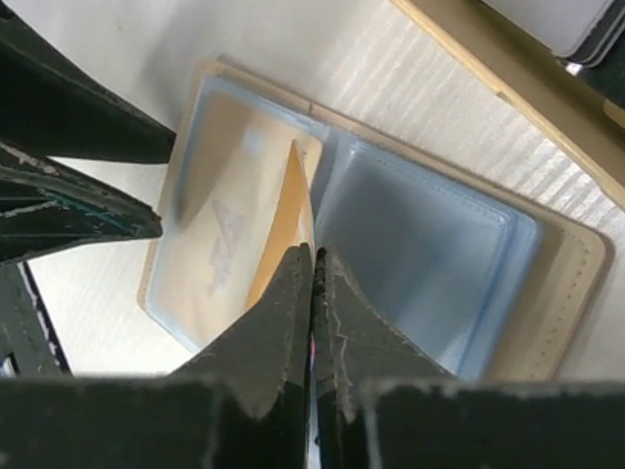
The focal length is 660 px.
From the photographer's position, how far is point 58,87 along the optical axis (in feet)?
0.758

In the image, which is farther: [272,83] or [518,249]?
[272,83]

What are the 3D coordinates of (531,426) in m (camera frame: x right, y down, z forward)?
(0.011, 0.009, 0.033)

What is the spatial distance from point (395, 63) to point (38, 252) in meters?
0.142

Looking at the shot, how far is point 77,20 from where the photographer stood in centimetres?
32.4

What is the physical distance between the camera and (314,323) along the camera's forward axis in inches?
3.97

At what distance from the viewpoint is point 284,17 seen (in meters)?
0.220

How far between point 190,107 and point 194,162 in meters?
0.021

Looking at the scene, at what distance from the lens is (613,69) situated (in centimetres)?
12.7

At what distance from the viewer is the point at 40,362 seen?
0.345 metres

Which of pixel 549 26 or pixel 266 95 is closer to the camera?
pixel 549 26

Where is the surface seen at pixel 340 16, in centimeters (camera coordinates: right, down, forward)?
(0.9, -6.8, 20.2)

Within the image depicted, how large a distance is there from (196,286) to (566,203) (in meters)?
0.133

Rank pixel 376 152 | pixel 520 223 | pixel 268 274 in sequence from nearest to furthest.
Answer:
pixel 520 223 < pixel 376 152 < pixel 268 274

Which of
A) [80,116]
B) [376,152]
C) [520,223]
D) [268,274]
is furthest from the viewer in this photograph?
[80,116]

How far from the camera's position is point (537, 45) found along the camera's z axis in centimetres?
15.2

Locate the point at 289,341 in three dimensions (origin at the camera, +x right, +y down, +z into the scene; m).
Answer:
(-0.003, 0.014, 0.091)

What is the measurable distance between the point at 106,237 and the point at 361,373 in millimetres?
174

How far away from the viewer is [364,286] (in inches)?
7.45

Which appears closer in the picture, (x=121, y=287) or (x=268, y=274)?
(x=268, y=274)

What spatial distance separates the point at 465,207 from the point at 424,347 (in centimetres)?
3.8

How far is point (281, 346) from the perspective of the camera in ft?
0.294

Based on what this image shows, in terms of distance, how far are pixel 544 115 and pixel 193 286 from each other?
0.155 meters
